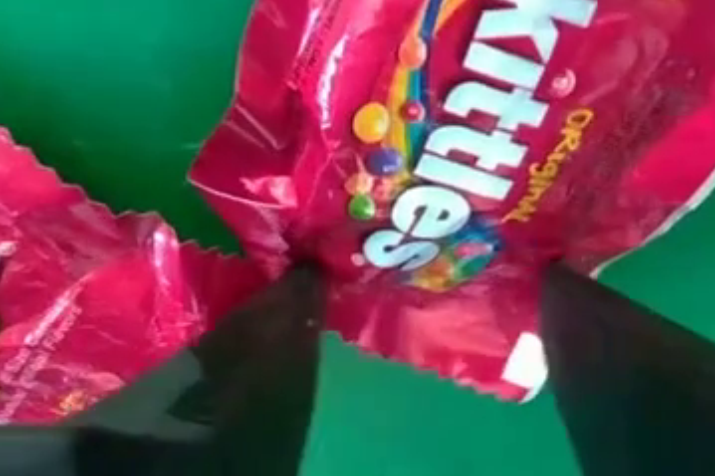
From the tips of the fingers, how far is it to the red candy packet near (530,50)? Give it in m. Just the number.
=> 0.048
